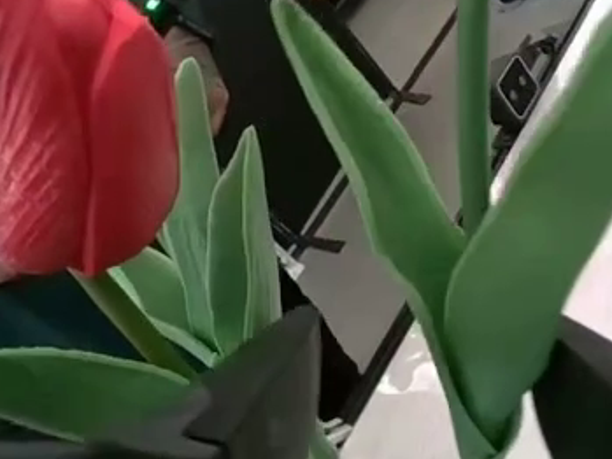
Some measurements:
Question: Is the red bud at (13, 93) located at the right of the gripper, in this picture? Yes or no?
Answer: No

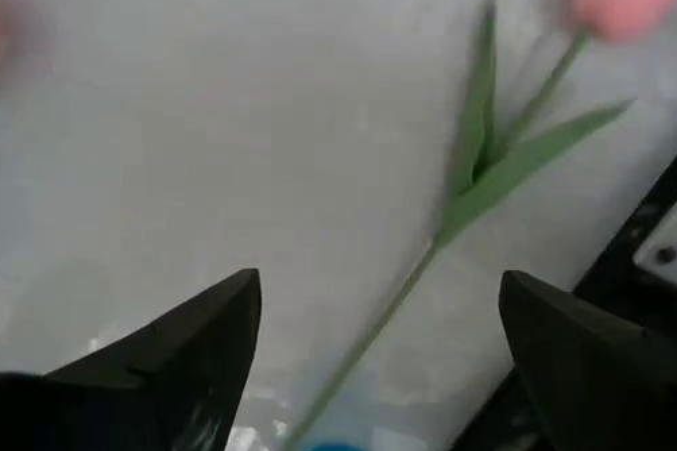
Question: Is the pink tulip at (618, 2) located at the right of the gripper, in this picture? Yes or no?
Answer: Yes

